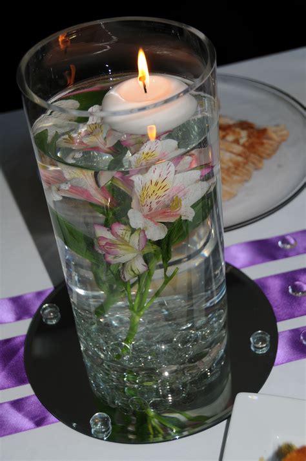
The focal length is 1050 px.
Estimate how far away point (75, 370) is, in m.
0.75
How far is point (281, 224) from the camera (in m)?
0.85
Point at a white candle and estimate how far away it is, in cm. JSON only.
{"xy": [142, 99], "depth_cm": 65.2}
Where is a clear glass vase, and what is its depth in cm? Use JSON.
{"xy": [137, 211], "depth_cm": 62.1}
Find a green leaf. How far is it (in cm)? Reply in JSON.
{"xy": [186, 226], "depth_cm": 65.4}
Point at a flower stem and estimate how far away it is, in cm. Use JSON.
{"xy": [145, 306], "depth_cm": 67.0}
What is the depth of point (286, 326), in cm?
76.2
